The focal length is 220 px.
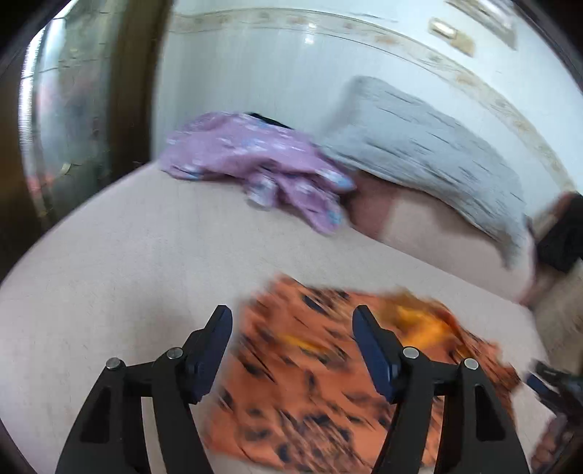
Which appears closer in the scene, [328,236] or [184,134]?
[328,236]

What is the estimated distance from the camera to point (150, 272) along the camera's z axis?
293 millimetres

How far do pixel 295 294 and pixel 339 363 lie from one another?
0.110 metres

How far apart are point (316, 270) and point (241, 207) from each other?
8.09 inches

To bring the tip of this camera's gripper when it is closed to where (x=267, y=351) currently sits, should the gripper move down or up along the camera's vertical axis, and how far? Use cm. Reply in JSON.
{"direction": "down", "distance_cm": 8.2}

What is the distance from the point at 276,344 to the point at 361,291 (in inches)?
8.39

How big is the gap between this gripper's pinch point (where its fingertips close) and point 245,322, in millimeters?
146

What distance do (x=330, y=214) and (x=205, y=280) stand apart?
0.907 ft

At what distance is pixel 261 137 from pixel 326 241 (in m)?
0.332

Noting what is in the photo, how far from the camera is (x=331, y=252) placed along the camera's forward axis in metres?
0.452

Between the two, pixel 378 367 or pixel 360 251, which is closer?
pixel 378 367

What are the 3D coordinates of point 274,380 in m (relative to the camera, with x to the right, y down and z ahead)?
(-0.017, 0.139, 0.207)

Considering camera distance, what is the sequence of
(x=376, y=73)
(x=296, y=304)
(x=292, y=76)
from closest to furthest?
(x=296, y=304) < (x=376, y=73) < (x=292, y=76)

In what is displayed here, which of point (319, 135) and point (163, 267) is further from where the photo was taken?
point (319, 135)

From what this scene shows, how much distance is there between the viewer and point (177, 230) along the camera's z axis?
368 mm

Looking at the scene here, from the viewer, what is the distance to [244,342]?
0.235m

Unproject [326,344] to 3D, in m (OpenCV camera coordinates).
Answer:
(0.046, 0.121, 0.265)

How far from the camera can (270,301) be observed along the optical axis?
28.3cm

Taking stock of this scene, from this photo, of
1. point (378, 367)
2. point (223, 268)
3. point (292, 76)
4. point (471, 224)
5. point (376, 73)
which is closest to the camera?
point (378, 367)

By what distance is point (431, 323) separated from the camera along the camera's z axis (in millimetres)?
316

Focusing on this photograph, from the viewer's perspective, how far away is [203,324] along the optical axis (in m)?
0.267

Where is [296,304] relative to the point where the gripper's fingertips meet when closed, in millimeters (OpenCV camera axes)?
(8, 38, 160)

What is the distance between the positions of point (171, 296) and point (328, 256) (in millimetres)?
296

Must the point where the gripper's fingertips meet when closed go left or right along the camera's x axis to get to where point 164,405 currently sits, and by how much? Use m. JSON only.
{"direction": "left", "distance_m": 0.039}

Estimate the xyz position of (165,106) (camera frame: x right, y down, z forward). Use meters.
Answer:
(-0.521, -0.599, 0.682)

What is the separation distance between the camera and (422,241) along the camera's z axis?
48.3 cm

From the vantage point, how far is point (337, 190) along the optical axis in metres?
0.448
